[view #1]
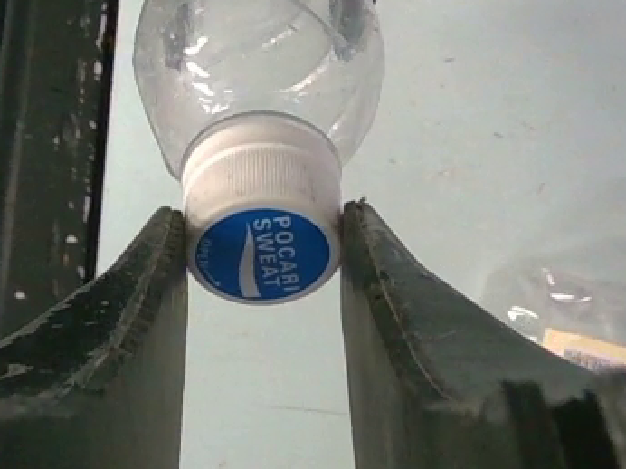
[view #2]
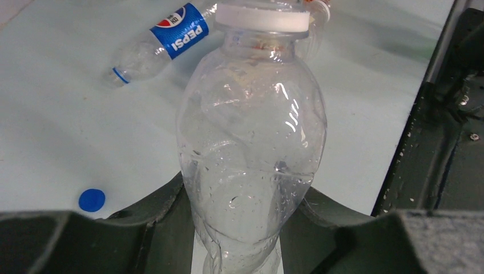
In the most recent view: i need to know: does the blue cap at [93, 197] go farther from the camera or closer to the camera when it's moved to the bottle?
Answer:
closer
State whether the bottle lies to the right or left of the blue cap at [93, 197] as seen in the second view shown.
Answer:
right
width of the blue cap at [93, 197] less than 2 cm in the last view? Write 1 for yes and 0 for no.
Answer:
0
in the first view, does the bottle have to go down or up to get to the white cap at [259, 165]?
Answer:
down
